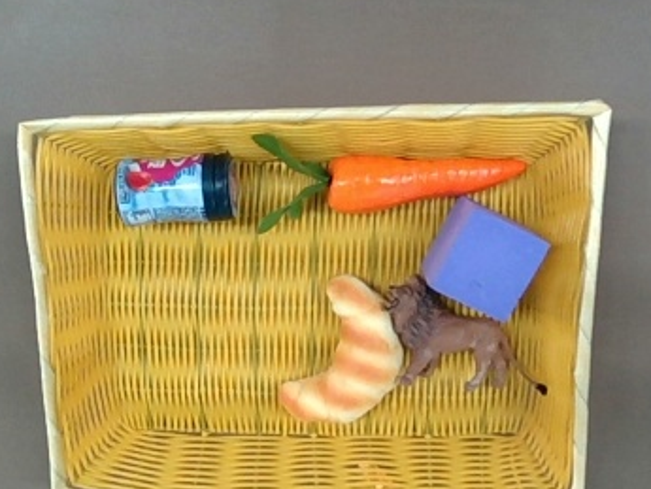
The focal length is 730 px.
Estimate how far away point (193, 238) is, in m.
0.556
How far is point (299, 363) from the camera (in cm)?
56.9
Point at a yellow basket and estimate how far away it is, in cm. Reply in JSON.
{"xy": [174, 327], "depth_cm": 56.9}
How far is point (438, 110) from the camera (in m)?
0.467
